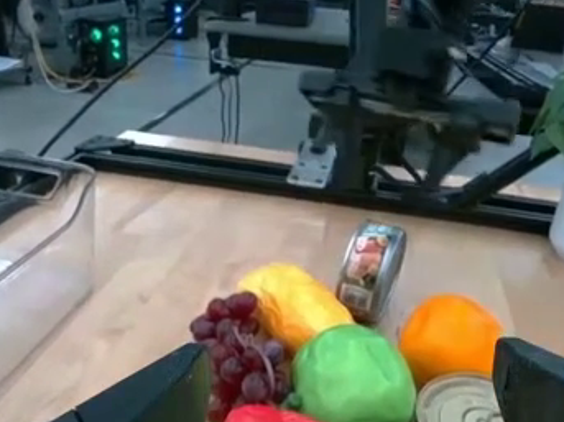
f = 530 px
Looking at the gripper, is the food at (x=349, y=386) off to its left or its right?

Right

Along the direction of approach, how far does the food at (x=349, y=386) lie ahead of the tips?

About 16.4 cm

